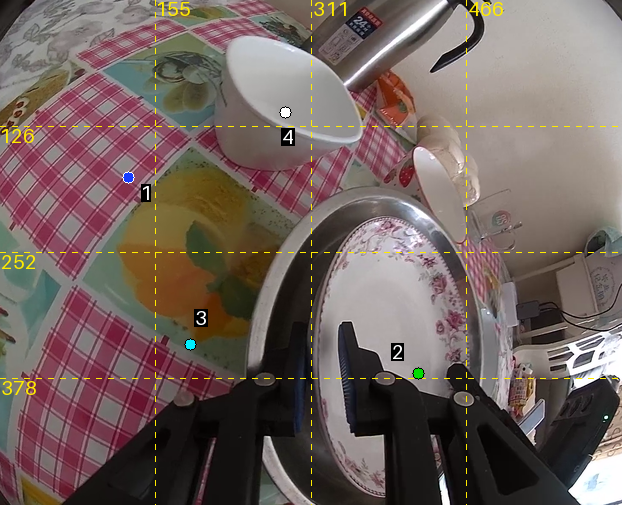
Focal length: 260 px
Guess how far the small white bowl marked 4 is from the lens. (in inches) 8.6 inches
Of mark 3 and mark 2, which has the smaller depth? mark 3
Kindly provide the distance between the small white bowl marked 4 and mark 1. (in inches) 6.0 inches
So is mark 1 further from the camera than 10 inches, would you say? no
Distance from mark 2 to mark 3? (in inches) 6.4 inches
